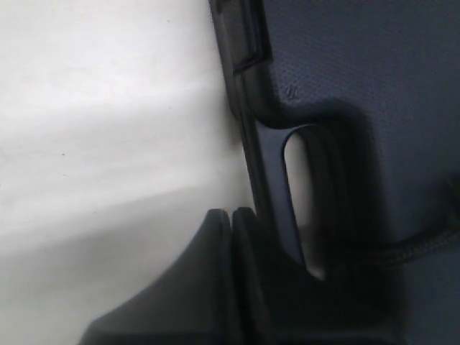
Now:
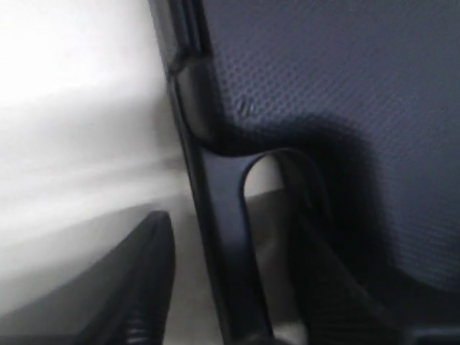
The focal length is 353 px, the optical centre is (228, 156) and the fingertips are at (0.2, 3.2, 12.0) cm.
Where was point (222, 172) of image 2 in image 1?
[271, 139]
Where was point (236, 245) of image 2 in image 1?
[280, 194]
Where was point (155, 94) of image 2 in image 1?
[217, 91]
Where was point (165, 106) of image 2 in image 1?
[224, 100]
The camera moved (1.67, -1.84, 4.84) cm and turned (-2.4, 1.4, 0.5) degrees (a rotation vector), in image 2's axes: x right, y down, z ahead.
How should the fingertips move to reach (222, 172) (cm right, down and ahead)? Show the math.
Match in image 1: (271, 139)
Lens distortion: small
With the camera's turn undone = (271, 139) rotated by (2.4, -1.4, -0.5) degrees = (262, 124)
Disparity in y = 124 − 172 = -48 px
Pixels from centre = 124 − 156 = -32 px
Depth = (focal length × move down − pixels from centre × move ahead) ÷ disparity = (353 × (-1.84) − (-32) × 4.84) ÷ (-48) = (-649.52 − (-154.88)) ÷ (-48) = -494.64 ÷ (-48) = 10.3 cm
Right of the camera = (x − centre x) × depth ÷ focal length = (222 − 228) × 10.3 ÷ 353 = -0.2 cm
Down from the camera = (y − centre y) × depth ÷ focal length = (172 − 156) × 10.3 ÷ 353 = 0.5 cm
From the fingertips = (right, down, depth) − fingertips = (-0.2, 0.5, 10.3) − (0.2, 3.2, 12.0) = (-0.4, -2.7, -1.7) cm
Between the fingers? no
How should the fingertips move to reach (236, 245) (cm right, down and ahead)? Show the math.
Match in image 1: (280, 194)
Lens distortion: small
With the camera's turn undone = (280, 194) rotated by (2.4, -1.4, -0.5) degrees = (271, 179)
Disparity in y = 179 − 245 = -66 px
Pixels from centre = 179 − 156 = 23 px
Depth = (focal length × move down − pixels from centre × move ahead) ÷ disparity = (353 × (-1.84) − 23 × 4.84) ÷ (-66) = (-649.52 − 111.32) ÷ (-66) = -760.84 ÷ (-66) = 11.5 cm
Right of the camera = (x − centre x) × depth ÷ focal length = (236 − 228) × 11.5 ÷ 353 = 0.3 cm
Down from the camera = (y − centre y) × depth ÷ focal length = (245 − 156) × 11.5 ÷ 353 = 2.9 cm
From the fingertips = (right, down, depth) − fingertips = (0.3, 2.9, 11.5) − (0.2, 3.2, 12.0) = (0.1, -0.3, -0.5) cm
Between the fingers? yes
